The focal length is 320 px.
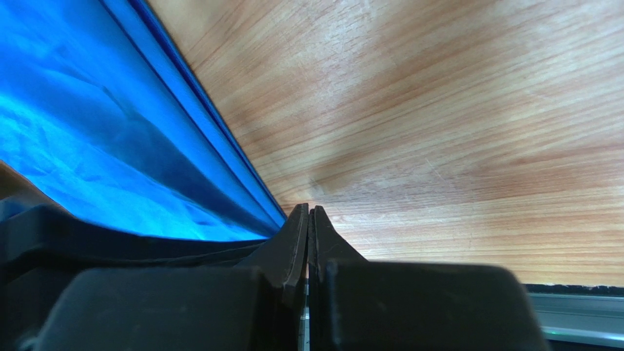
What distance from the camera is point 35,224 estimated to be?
10.5cm

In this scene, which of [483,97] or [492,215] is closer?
[483,97]

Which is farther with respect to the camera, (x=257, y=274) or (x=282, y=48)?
(x=282, y=48)

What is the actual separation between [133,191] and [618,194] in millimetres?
250

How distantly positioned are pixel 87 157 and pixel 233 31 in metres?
0.162

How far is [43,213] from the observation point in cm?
11.1

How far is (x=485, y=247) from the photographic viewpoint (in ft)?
0.453

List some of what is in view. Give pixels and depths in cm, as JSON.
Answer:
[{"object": "wooden table", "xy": [454, 132], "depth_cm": 10.5}]

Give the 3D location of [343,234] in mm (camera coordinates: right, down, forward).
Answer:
(19, 32, 170)

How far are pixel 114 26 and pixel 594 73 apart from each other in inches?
6.28

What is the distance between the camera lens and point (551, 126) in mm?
93

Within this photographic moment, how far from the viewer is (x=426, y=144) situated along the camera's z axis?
11.2cm

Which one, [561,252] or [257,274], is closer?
[257,274]

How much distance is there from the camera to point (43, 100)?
182 mm

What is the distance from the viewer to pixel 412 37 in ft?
0.293

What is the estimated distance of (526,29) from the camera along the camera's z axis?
78mm

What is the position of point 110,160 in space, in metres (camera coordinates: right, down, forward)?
(-0.126, -0.009, 0.199)

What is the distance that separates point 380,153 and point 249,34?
0.064 meters
